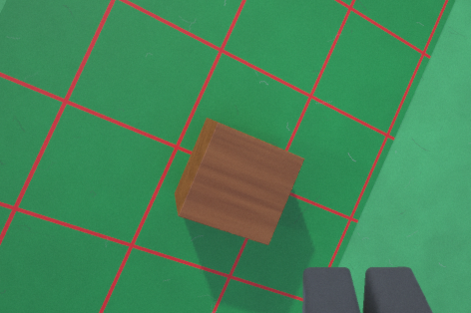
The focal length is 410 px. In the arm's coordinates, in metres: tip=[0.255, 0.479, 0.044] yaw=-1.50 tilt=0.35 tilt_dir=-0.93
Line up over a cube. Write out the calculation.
Cube: at (236, 182)
Going straight down, the gripper lands at: (263, 204)
Gap right in the image: about -0.011 m
Gap up in the image: about 0.012 m
Image right, in the arm's axes = (cos(yaw), sin(yaw)) = (cos(-1.50), sin(-1.50)) = (0.071, -0.997)
Image up, in the arm's axes = (-sin(yaw), cos(yaw)) = (0.997, 0.071)
Move = gap right * image right + gap up * image up = -0.011 * (0.071, -0.997) + 0.012 * (0.997, 0.071) = (0.011, 0.012) m
Target = tip + move = (0.255, 0.479) + (0.011, 0.012) = (0.266, 0.491) m
Distance to move = sqrt(0.011^2 + 0.012^2) = 0.016 m
Lined up before moving (within 0.02 m)? 0.016 < 0.02, so yes
